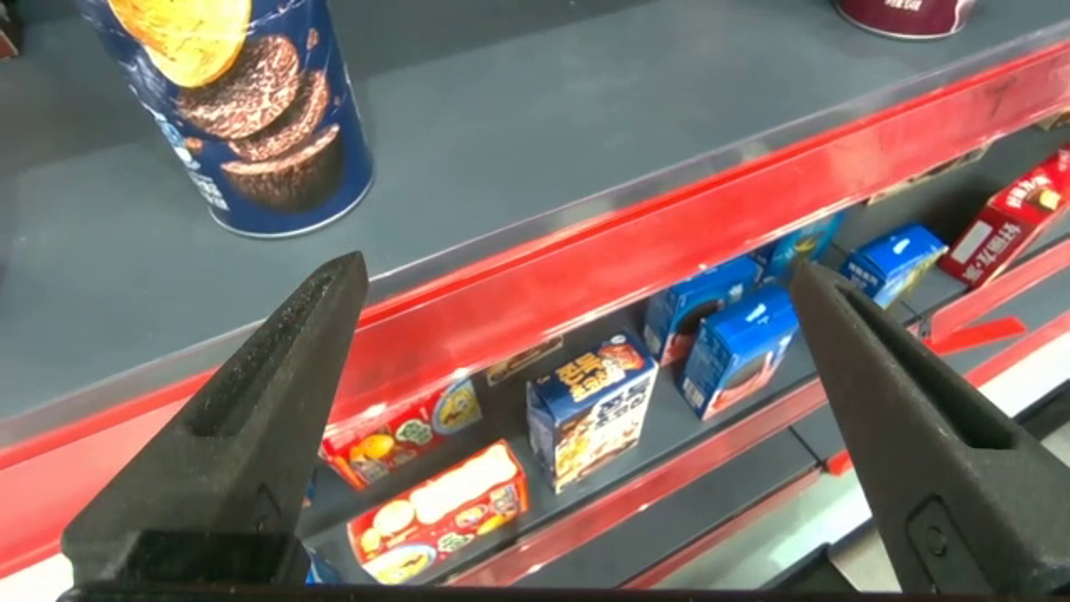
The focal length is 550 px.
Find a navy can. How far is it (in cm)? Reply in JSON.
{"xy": [231, 64], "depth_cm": 15.9}
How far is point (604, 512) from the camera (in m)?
0.589
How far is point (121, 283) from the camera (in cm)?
19.8
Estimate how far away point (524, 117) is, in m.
0.259
